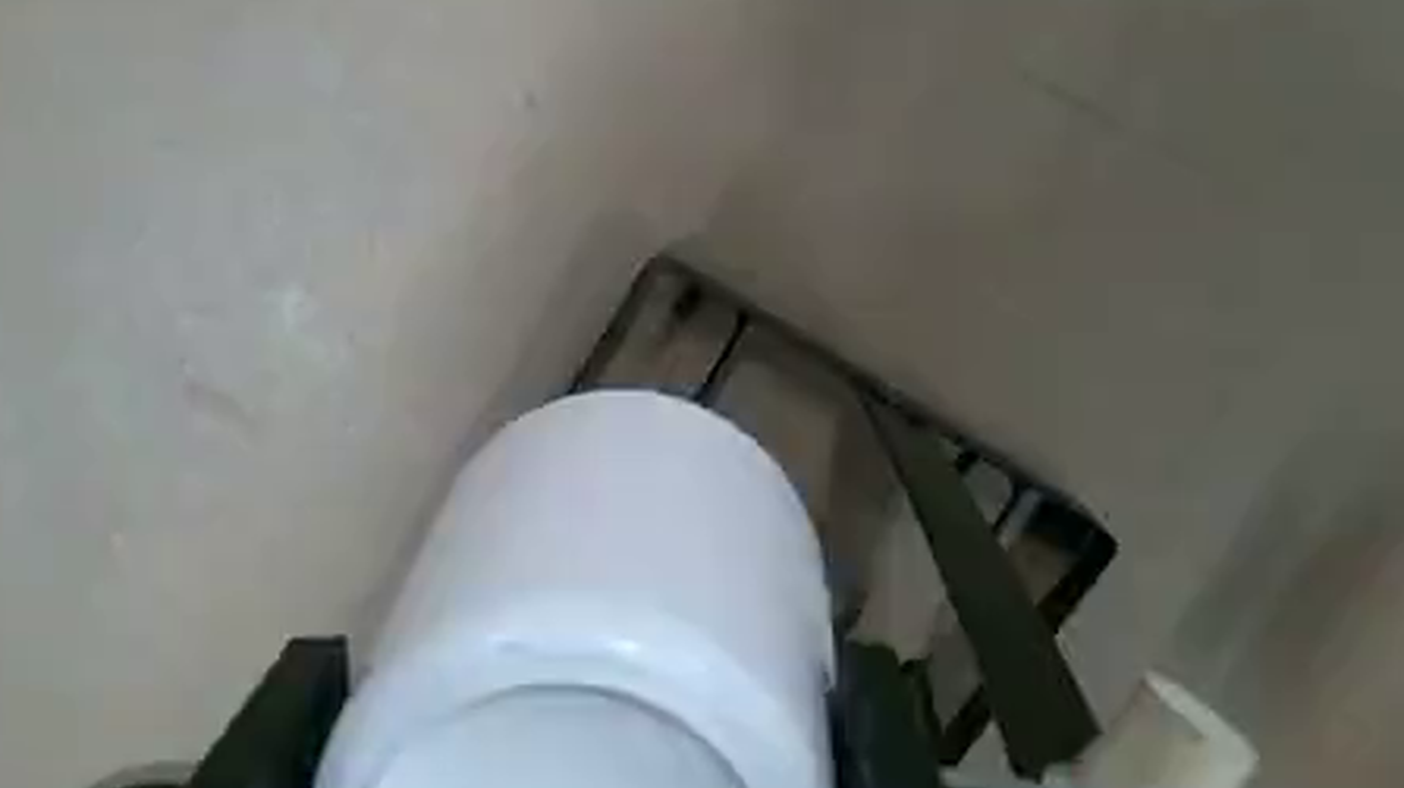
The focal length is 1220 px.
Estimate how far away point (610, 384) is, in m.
0.299
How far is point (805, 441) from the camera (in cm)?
30.1
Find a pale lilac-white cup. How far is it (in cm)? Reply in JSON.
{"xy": [592, 569], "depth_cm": 13.7}
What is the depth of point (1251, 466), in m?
0.300
